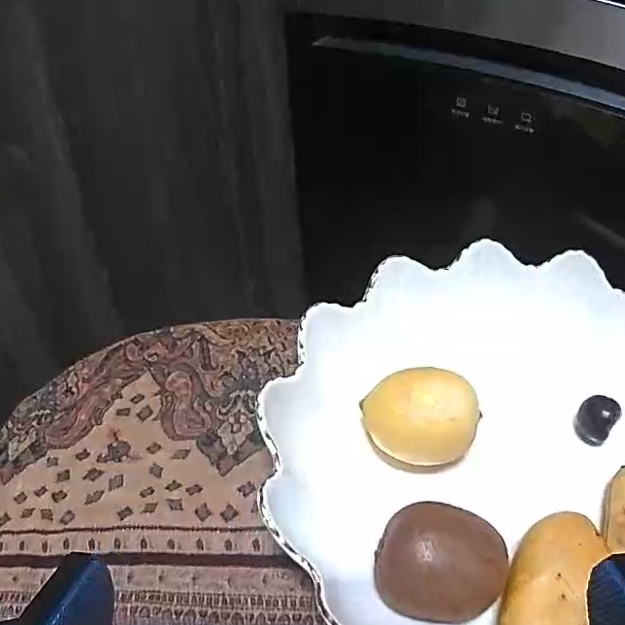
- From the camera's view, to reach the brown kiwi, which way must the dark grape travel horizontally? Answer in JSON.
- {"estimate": "left"}
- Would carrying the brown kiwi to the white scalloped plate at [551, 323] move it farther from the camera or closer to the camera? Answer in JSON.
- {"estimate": "farther"}
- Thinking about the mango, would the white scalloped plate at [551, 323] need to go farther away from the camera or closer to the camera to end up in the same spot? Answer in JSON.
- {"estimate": "closer"}
